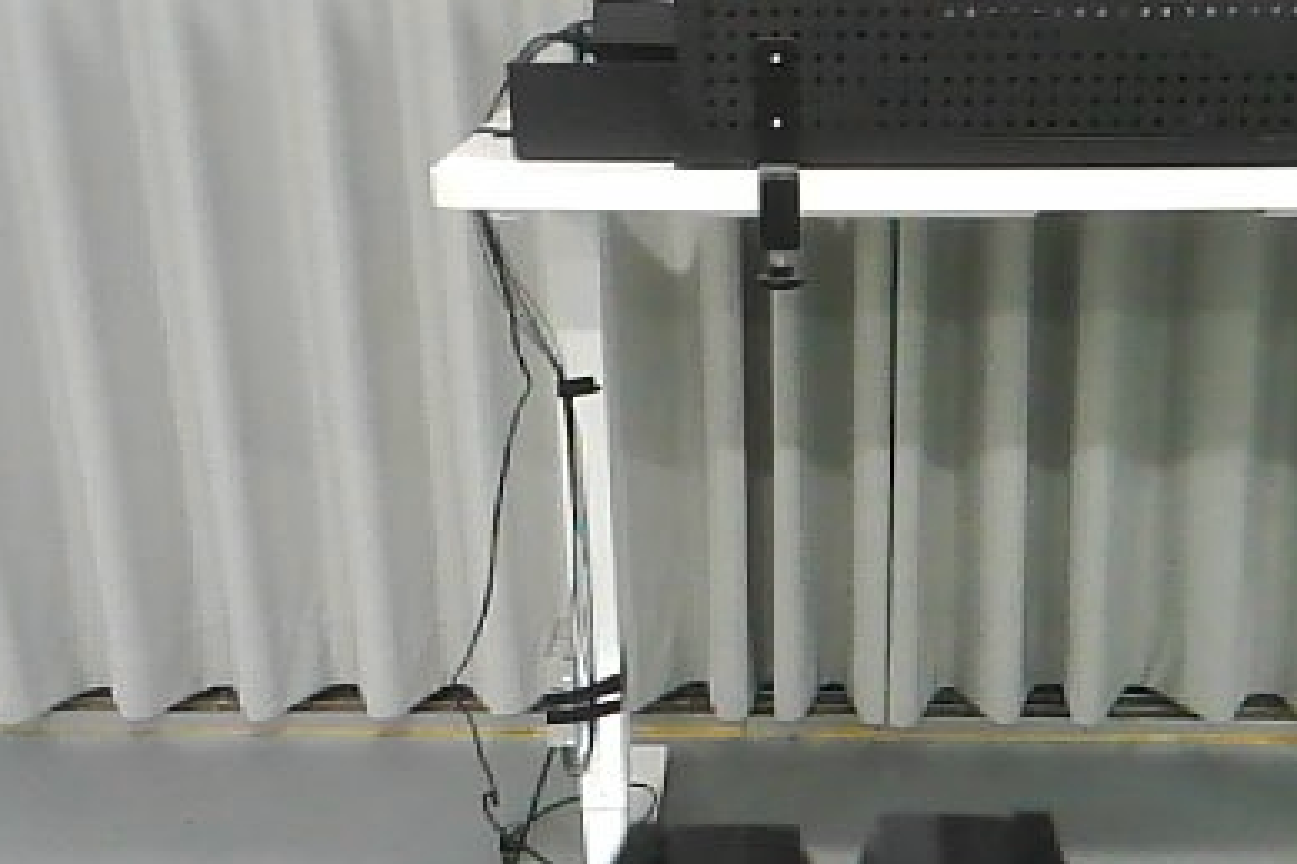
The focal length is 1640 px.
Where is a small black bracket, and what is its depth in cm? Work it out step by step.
Position in the image: (781, 235)
Opposite edges: (775, 38), (780, 288)
Span in pixels = sqrt((780 - 775)^2 + (288 - 38)^2) = 250 px
Physical span ≈ 18.0 cm
Depth = focal length * physical span / span in pixels = 1640 * 18.0 / 250 = 118.1 cm
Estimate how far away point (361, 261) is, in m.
1.957
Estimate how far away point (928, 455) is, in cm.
201.6
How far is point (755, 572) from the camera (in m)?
2.078
